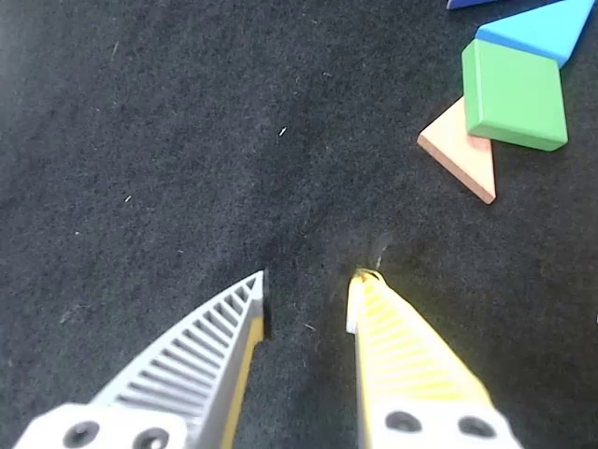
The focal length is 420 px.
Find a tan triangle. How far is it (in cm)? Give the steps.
Position in the image: (463, 153)
Endpoints: (438, 117), (494, 183)
Size in pixels = √((494 − 438)² + (183 − 117)²) = 87 px
Actual size ≈ 2.9 cm
Distance = focal length × actual size / size in pixels = 420 × 2.9 / 87 = 14.0 cm
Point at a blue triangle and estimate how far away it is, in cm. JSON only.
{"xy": [543, 28], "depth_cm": 15.4}
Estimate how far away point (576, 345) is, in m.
0.135
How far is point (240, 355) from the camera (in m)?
0.104
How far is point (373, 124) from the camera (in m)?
0.162
